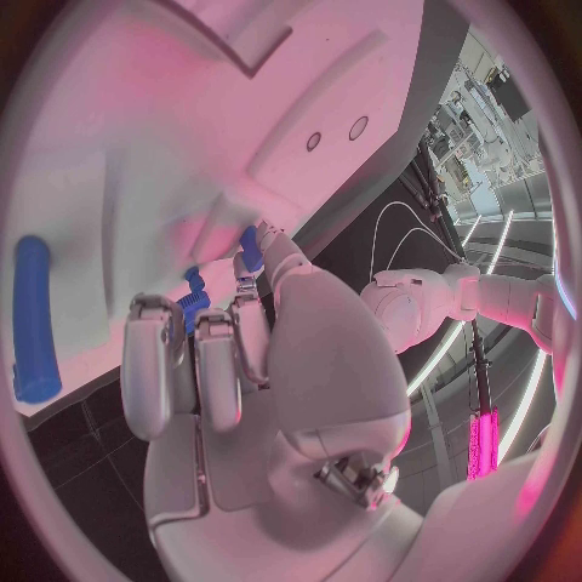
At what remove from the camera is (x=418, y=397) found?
1.90 meters

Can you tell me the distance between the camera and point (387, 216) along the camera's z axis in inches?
21.98

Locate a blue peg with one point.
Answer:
(34,318)

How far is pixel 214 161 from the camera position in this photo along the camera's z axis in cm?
6.9

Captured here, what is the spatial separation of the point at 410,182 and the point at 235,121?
0.72 metres

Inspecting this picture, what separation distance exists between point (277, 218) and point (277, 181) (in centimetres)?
5.2

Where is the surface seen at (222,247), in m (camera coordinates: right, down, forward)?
(-0.052, -0.028, 0.128)

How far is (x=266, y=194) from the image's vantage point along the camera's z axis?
11.9 cm

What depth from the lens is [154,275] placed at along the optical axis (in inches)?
3.81

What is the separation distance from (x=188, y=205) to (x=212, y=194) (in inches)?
0.61

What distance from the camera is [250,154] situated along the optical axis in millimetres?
81

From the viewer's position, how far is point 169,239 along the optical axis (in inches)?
3.36

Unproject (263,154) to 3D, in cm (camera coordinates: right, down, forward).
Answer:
(-1.3, -6.4, 8.3)

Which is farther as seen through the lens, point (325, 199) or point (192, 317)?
point (325, 199)

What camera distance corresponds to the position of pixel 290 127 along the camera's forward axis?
0.243ft

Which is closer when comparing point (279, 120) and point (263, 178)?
point (279, 120)

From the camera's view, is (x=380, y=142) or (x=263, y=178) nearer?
(x=263, y=178)

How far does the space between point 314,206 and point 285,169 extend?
0.10 meters
